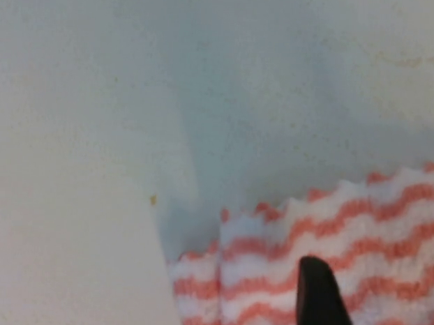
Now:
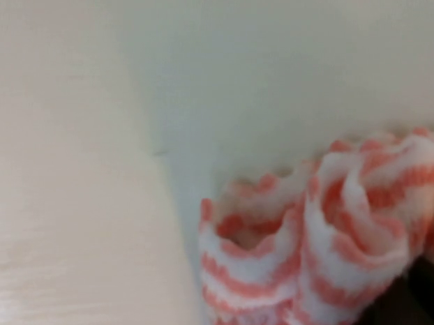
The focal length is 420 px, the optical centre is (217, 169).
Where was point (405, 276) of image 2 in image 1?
on the gripper
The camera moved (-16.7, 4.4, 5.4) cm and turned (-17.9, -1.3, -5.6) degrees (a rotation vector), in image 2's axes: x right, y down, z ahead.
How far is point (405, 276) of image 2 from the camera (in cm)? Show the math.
In image 1: it moves with the camera, so can't triangulate
Depth ~ 10.3 cm
